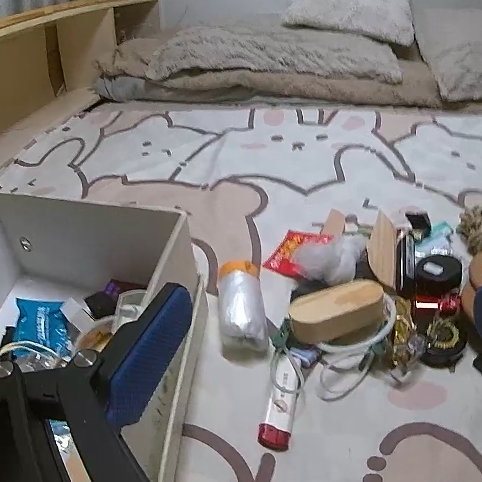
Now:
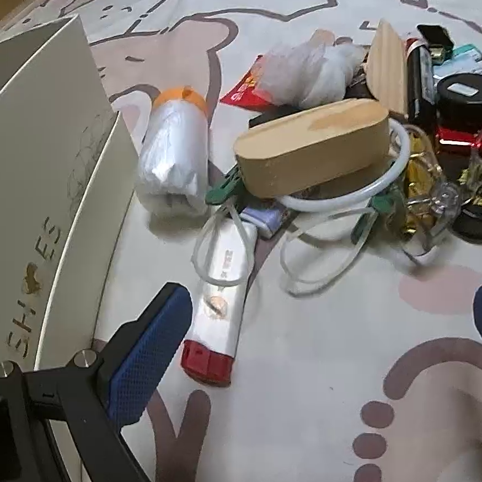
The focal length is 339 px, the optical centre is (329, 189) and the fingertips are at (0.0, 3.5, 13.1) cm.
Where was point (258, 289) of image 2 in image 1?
[304, 396]
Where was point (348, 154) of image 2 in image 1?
[359, 318]
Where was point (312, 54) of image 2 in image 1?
[336, 248]
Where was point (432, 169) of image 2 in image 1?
[409, 326]
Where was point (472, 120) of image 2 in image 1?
[438, 290]
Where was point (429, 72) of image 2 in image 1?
[411, 254]
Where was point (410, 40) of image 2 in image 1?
[399, 229]
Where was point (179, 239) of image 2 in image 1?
[245, 364]
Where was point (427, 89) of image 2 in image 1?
[409, 267]
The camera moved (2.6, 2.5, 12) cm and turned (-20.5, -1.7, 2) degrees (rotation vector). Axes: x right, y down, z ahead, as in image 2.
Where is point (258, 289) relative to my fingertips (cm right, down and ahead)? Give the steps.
Same point in image 1: (304, 396)
Lens distortion: significant, but it mostly cancels in the depth
Without the rotation = (304, 396) rotated by (20.5, 1.7, -2) degrees = (321, 255)
Disparity in x = 321 − 258 = 63 px
Pixels from centre = 321 − 329 = -8 px
Depth = (focal length × move right − pixels from centre × move ahead) / disparity = (339 × 2.6 − (-8) × 12) / 63 = (881.4 − (-96)) / 63 = 977.4 / 63 = 15.5 cm
Right of the camera ≈ -3.4 cm
Down from the camera ≈ 4.8 cm
Offset = (right, down, depth) − fingertips = (-3.4, 4.8, 15.5) − (0.0, 3.5, 13.1) = (-3.4, 1.3, 2.4) cm
Would closing now pinch that exact spot? no
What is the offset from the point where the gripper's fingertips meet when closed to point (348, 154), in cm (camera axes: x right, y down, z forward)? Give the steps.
Same point in image 1: (359, 318)
Lens distortion: too large to triangulate
Estimated depth ≈ 17.5 cm
Right of the camera = (x − centre x) × depth / focal length = (348 − 329) × 17.5 / 339 = 1.0 cm
Down from the camera = (y − centre y) × depth / focal length = (154 − 189) × 17.5 / 339 = -1.8 cm
Offset = (right, down, depth) − fingertips = (1.0, -1.8, 17.5) − (0.0, 3.5, 13.1) = (1.0, -5.3, 4.4) cm
Would closing now pinch that exact spot? no
